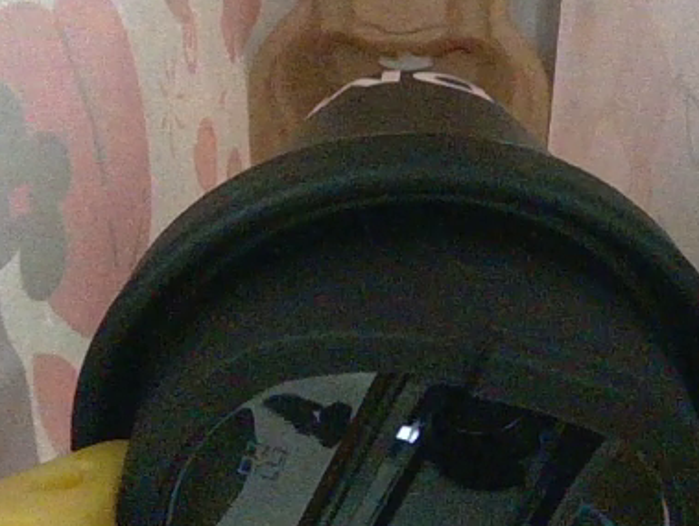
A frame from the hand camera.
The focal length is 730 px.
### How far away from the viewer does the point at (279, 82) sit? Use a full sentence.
The camera sees the point at (279, 82) at a depth of 24.9 cm.

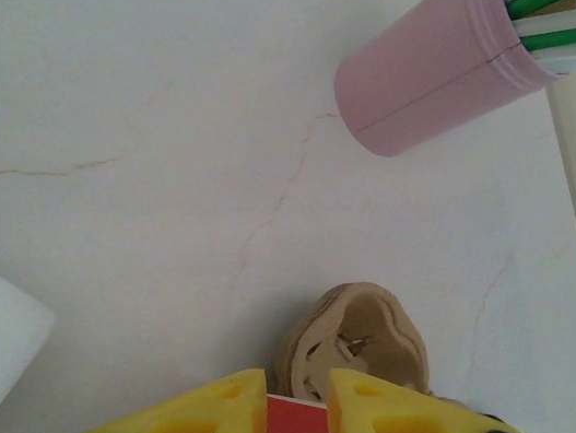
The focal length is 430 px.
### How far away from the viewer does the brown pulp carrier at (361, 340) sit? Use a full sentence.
The camera sees the brown pulp carrier at (361, 340) at a depth of 31.1 cm.

